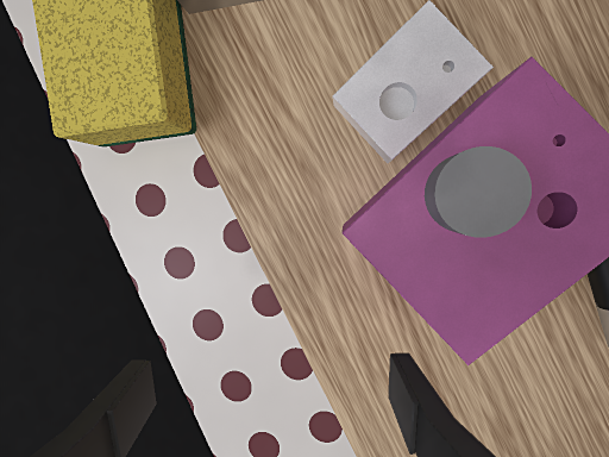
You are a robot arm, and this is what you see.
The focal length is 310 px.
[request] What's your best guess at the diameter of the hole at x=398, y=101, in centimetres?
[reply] 2.0cm.
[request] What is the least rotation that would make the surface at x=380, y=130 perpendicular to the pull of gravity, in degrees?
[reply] 0 degrees.
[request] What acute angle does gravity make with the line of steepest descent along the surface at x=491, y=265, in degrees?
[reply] 90 degrees.
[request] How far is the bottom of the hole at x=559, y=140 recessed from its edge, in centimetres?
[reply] 0.6cm.
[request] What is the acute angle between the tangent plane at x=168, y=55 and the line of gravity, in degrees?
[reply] 0 degrees.
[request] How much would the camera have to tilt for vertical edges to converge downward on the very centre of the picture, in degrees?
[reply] 9 degrees.
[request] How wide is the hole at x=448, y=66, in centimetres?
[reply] 0.6cm.
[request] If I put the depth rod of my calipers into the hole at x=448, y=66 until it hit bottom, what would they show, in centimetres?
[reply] 0.6cm.
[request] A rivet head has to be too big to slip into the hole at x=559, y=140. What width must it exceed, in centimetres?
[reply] 0.5cm.
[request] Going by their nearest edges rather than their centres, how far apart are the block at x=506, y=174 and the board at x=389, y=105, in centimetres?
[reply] 0.7cm.
